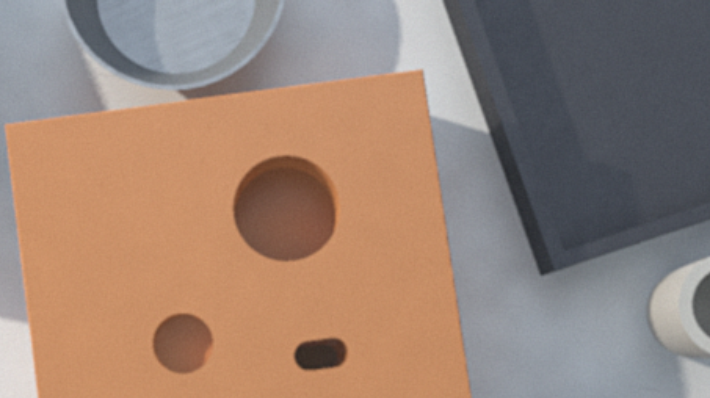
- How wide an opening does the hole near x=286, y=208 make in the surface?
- 0.037 m
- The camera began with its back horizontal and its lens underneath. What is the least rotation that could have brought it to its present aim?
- 10°
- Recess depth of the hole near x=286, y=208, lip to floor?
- 0.025 m
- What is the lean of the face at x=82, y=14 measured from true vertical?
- 25°
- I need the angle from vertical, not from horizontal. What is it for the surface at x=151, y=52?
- 90°
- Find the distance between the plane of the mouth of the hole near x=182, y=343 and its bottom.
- 0.011 m
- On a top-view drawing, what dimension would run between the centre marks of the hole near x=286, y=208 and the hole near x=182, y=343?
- 0.058 m
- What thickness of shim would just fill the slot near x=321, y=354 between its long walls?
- 0.010 m
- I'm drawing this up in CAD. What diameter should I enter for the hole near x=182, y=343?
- 0.021 m
